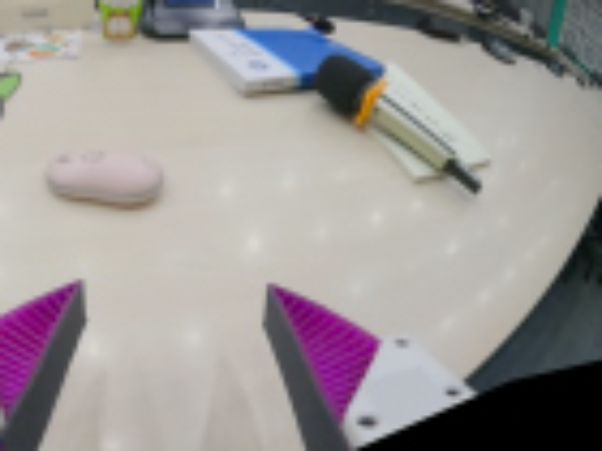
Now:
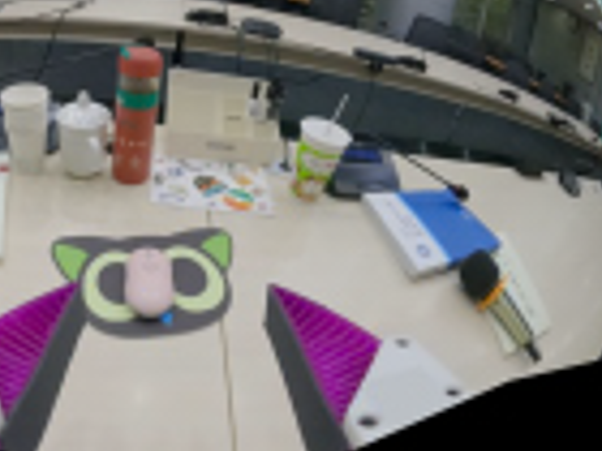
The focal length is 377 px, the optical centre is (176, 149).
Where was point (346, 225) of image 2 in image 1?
[166, 59]
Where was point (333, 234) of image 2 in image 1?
[145, 64]
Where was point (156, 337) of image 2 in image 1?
out of view
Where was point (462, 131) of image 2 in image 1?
hidden
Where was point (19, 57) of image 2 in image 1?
out of view
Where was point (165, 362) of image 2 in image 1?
out of view
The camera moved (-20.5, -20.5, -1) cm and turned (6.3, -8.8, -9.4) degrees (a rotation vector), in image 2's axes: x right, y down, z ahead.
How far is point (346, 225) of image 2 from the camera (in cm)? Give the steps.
Match in image 1: (166, 59)
Lens distortion: too large to triangulate
Depth ≈ 59.8 cm
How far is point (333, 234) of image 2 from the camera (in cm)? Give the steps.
Match in image 1: (145, 64)
Lens distortion: too large to triangulate
Depth ≈ 57.8 cm
